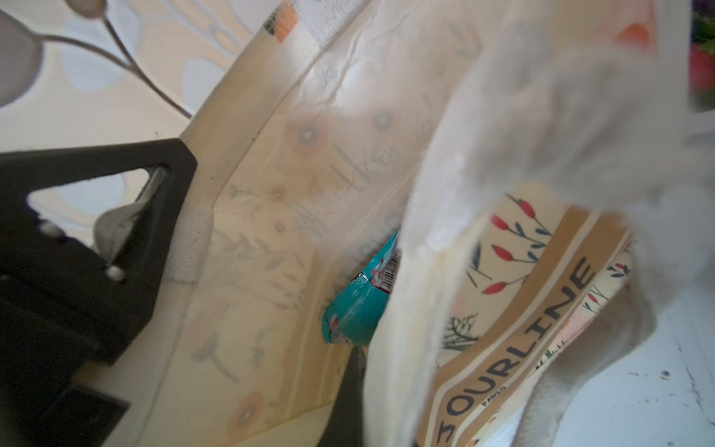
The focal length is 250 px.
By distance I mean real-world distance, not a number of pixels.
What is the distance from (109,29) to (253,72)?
20.1cm

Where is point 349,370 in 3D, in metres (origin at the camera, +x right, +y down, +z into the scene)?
(-0.006, 0.045, 0.078)

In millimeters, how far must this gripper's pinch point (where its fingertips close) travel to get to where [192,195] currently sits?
117

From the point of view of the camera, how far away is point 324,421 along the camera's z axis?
187mm

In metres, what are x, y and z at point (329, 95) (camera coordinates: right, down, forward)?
(-0.025, -0.075, 0.166)

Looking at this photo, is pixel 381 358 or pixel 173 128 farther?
pixel 173 128

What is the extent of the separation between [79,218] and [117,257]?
0.271m

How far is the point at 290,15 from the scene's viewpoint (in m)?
0.130

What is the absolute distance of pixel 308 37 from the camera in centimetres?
13.7

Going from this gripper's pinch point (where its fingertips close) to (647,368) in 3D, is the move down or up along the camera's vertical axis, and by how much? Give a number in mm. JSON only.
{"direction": "down", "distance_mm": 68}

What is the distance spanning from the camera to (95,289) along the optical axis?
0.266ft

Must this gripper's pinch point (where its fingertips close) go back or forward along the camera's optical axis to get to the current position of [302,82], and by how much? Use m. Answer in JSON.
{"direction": "forward", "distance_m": 0.058}

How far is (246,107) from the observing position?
0.461 feet

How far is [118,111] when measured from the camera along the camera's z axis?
0.807 feet

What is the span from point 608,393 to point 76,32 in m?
0.539

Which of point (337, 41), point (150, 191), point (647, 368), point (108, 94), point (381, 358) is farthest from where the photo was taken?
point (108, 94)

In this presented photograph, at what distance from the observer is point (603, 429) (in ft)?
0.696

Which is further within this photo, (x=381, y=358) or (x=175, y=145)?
(x=175, y=145)

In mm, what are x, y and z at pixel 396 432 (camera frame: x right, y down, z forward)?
(7, 50, 61)

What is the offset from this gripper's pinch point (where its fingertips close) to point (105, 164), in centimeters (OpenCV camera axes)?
(-9.8, -6.9, 0.0)

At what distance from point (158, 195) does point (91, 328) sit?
5.5 centimetres

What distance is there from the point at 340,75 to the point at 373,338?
0.137 metres

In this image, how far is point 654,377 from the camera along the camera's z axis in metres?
0.204

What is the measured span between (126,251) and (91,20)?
9.53 inches

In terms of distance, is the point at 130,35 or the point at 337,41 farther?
the point at 130,35

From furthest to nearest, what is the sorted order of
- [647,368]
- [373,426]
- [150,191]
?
[647,368] → [150,191] → [373,426]

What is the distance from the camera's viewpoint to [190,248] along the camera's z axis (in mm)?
133
